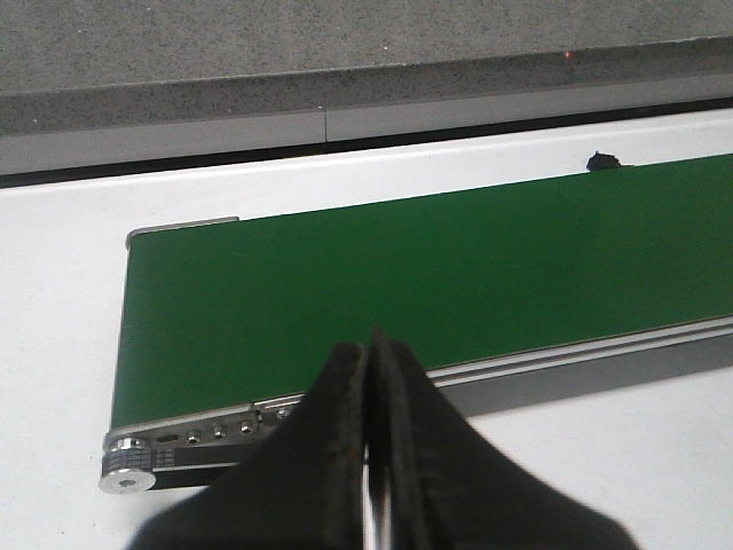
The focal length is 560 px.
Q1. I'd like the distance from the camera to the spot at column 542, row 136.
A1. 60.1cm.

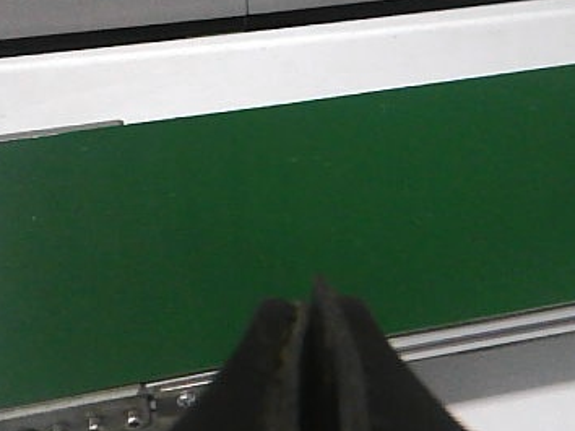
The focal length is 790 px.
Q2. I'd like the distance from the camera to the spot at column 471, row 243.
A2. 36.4cm.

